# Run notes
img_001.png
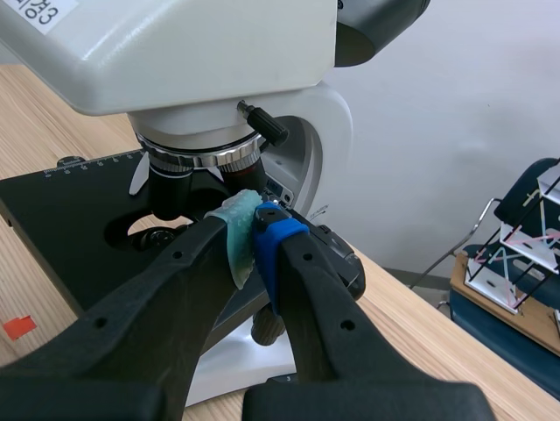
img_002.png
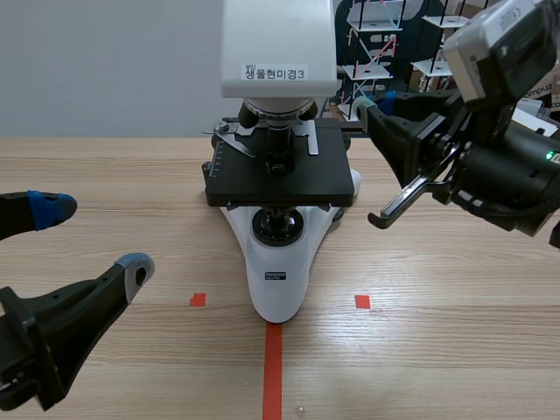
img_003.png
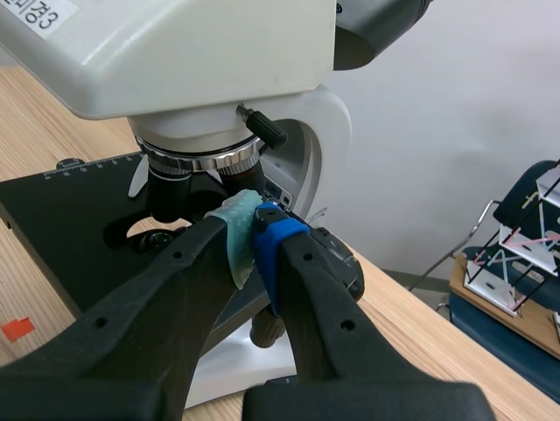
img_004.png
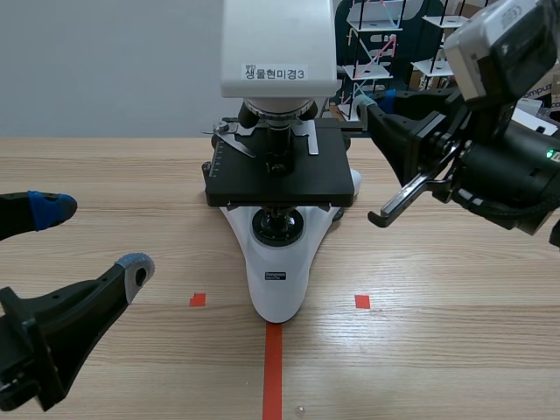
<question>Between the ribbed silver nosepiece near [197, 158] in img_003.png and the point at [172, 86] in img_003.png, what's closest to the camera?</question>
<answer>Checking the ribbed silver nosepiece near [197, 158] in img_003.png against the point at [172, 86] in img_003.png, the one with less depth is the point at [172, 86] in img_003.png.</answer>
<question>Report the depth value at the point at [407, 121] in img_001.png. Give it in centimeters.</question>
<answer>The point at [407, 121] in img_001.png appears at a camera distance of 110.6 cm.</answer>
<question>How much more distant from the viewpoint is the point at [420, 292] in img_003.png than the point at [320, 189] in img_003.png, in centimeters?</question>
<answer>With the point at [320, 189] in img_003.png set to zero depth, the point at [420, 292] in img_003.png sits at 127.4 cm.</answer>
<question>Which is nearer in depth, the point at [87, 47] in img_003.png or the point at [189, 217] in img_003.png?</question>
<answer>From the camera's viewpoint, the closer of the point at [87, 47] in img_003.png and the point at [189, 217] in img_003.png is the point at [87, 47] in img_003.png.</answer>
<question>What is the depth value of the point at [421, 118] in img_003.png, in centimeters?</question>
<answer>Seen from the camera, the point at [421, 118] in img_003.png lies at a depth of 109.0 cm.</answer>
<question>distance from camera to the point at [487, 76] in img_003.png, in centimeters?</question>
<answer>The depth of the point at [487, 76] in img_003.png is 98.2 cm.</answer>
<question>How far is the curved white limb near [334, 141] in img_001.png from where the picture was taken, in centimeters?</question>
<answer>From the lens, the curved white limb near [334, 141] in img_001.png is about 22.3 cm away.</answer>
